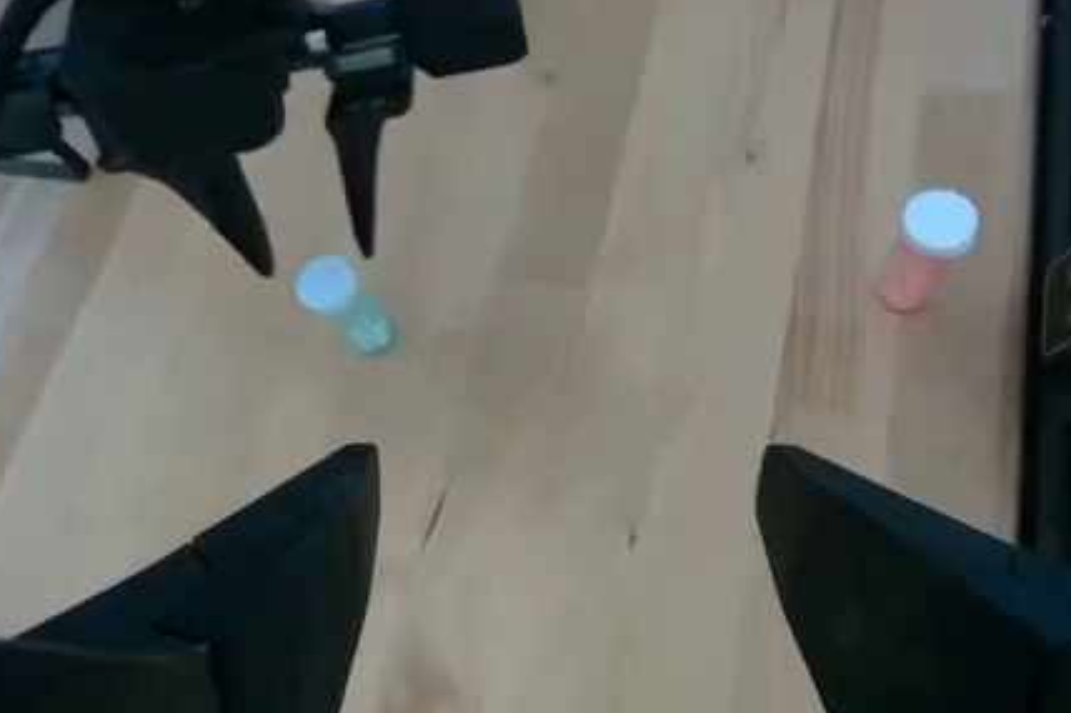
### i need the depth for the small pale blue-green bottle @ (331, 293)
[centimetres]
35.6 centimetres

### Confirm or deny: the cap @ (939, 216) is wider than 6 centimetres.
no

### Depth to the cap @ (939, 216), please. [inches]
12.2 inches

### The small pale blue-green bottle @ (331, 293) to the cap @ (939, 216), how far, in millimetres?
249 millimetres

